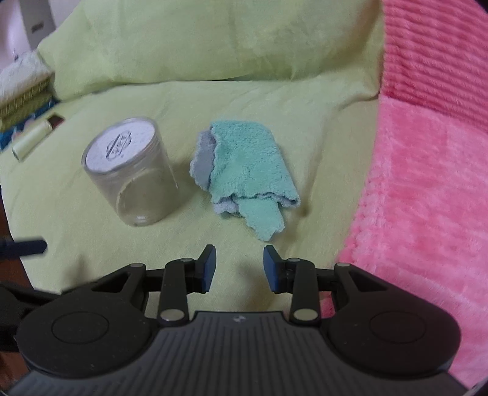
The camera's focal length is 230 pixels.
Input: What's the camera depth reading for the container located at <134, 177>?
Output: ~18.6 cm
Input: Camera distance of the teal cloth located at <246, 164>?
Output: ~24.0 cm
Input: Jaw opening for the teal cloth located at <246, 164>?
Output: ~9.3 cm
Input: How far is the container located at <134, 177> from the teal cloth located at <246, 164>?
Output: ~11.5 cm
